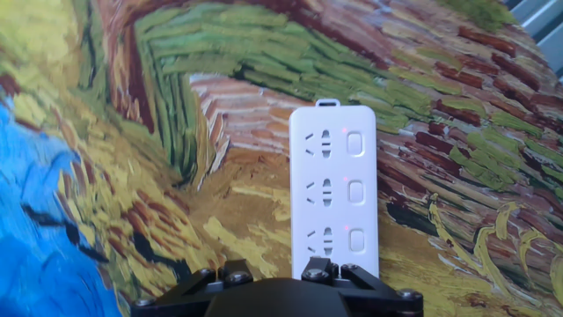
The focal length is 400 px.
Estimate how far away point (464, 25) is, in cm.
36.9
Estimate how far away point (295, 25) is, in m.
0.362
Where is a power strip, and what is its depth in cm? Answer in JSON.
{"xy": [332, 151], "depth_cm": 33.8}
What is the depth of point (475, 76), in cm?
37.0
